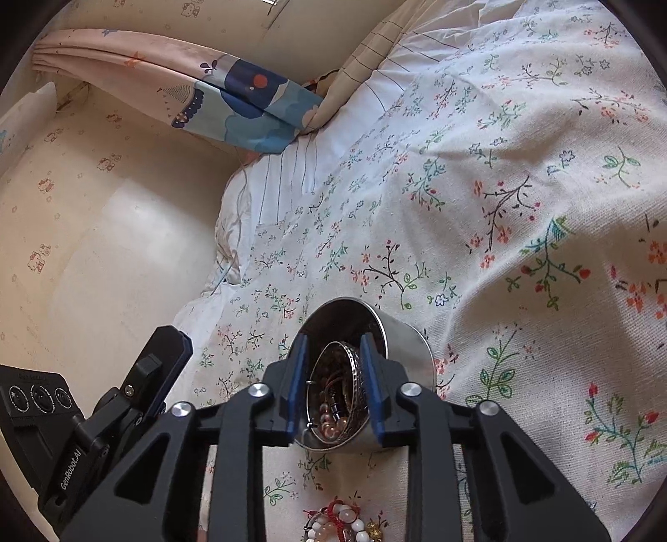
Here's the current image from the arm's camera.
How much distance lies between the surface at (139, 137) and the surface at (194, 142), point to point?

Roughly 30.5cm in a straight line.

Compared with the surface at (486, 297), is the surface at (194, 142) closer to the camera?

No

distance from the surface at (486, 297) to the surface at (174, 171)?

About 121.8cm.

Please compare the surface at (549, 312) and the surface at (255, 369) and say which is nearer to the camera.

It looks like the surface at (549, 312) is nearer.

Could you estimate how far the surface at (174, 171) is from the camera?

The surface at (174, 171) sits about 90.0cm away.

